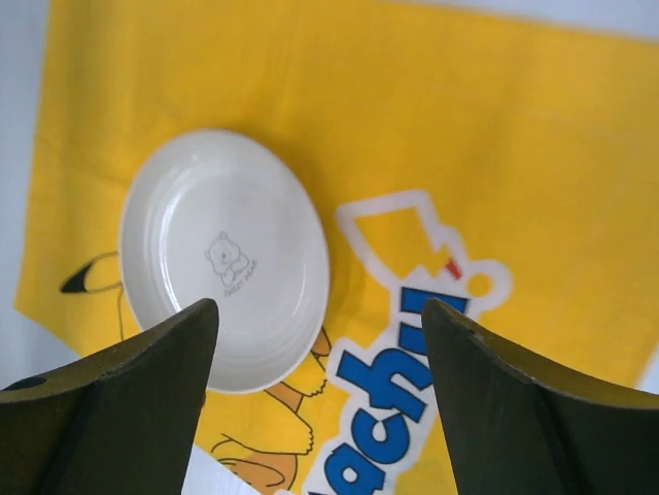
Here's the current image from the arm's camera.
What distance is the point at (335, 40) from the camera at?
10.4 inches.
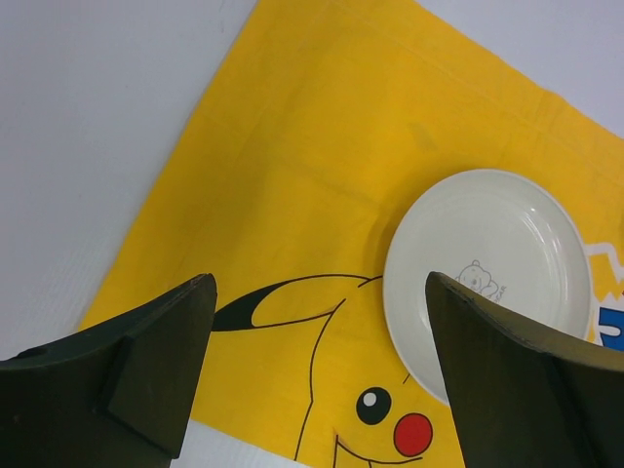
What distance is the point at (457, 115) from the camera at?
13.3 inches.
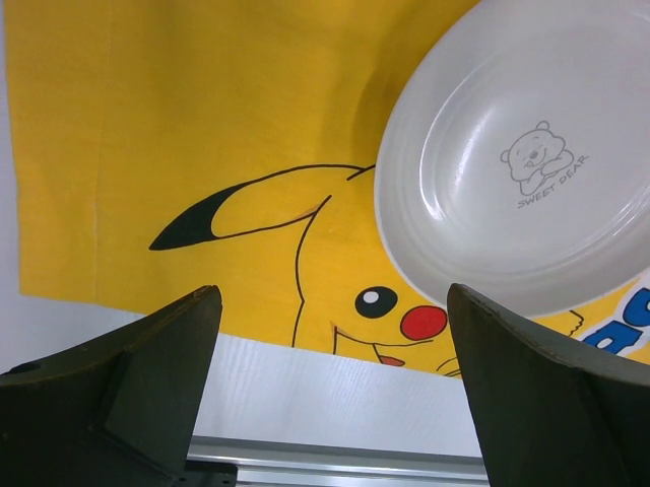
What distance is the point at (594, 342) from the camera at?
12.4 inches.
